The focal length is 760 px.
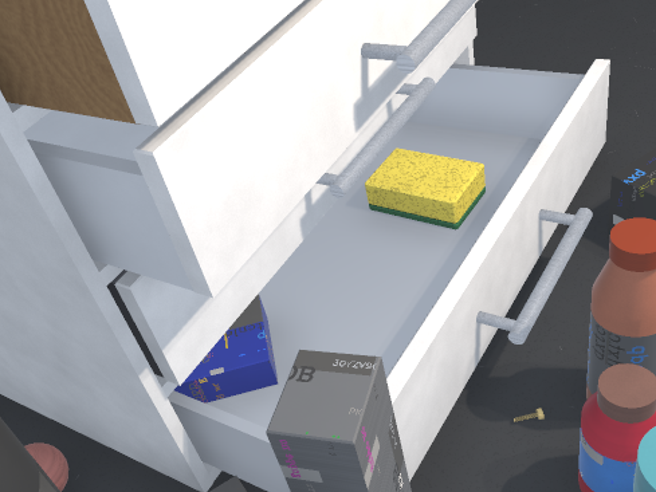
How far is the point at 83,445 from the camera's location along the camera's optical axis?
0.563 m

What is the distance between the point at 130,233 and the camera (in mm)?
361

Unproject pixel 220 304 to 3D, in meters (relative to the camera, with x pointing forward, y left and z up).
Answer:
(0.463, 0.066, -0.036)

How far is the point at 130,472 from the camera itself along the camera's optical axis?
21.06 inches

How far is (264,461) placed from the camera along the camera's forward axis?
0.459 meters

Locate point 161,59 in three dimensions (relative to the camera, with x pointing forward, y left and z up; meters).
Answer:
(0.286, 0.061, 0.068)

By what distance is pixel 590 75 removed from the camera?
0.639 meters

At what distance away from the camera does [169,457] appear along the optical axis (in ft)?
1.632

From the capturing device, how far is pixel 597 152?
687 mm

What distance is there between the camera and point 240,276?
18.70 inches

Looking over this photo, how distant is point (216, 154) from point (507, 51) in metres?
0.629
